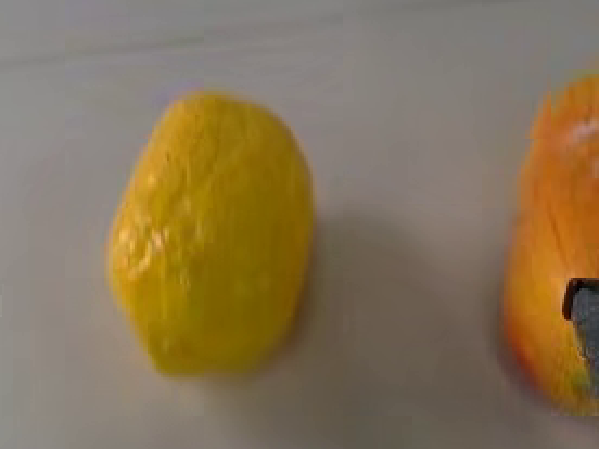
Prompt: Estimate the distance from the camera to the spot at pixel (222,202). In inches, please.
Response: That's 7.5 inches.

Prompt: How far is the spot at pixel (268,183) from me, looking through this camera? In inches, please.
Response: I'd say 7.8 inches.

Prompt: Give the 3D distance separating the spot at pixel (330,31) and the spot at pixel (385,376). In inches, please.
Response: Just about 5.7 inches.

Prompt: Depth comparison between the spot at pixel (385,376) and the spot at pixel (330,31): which is farther?
Response: The spot at pixel (330,31) is deeper.

Prompt: How far from the camera would you say the spot at pixel (448,44) is? In inches, please.
Response: Approximately 11.8 inches.

Prompt: How far is the spot at pixel (352,274) from where the picture was taken? In inches, please.
Response: Approximately 8.9 inches.

